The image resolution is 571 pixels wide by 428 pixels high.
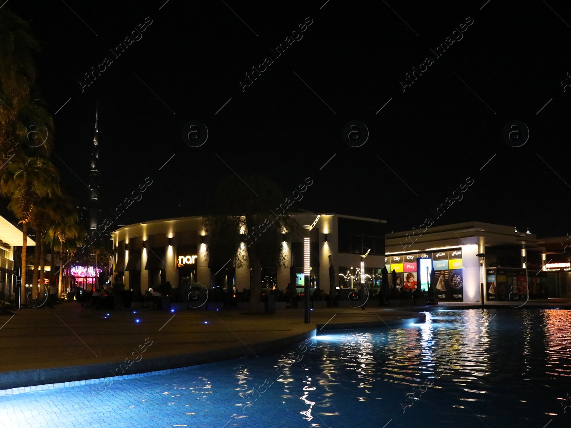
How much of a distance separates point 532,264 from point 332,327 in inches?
1986

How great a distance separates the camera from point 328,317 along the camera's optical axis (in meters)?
22.6

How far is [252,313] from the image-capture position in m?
26.4

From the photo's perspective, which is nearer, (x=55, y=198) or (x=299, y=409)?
(x=299, y=409)

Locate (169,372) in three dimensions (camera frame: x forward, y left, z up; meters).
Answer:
(9.36, 1.88, -2.57)

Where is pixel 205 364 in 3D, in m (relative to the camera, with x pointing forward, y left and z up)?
(10.12, 1.40, -2.65)

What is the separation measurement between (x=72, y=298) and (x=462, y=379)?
64.5 metres

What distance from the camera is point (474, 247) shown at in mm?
56568

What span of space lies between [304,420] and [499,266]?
55.1 m

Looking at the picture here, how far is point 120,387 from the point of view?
8060 mm

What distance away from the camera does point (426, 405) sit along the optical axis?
6.79 metres

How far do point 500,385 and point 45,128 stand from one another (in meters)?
26.2

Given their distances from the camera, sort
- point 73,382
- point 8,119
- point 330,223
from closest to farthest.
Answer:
1. point 73,382
2. point 8,119
3. point 330,223

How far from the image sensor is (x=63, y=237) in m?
44.6

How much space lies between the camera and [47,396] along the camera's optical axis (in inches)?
292

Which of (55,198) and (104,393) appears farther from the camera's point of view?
(55,198)

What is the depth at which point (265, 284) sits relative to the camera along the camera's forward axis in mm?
48040

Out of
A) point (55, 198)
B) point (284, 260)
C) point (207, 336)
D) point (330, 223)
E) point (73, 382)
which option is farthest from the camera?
point (330, 223)

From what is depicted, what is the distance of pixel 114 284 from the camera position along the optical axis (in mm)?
34472

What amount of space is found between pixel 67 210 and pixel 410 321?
27.6 meters

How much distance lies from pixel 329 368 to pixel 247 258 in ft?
72.8

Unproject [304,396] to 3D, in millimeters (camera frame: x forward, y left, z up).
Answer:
(7279, -242, -2302)

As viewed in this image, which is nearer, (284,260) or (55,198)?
(284,260)
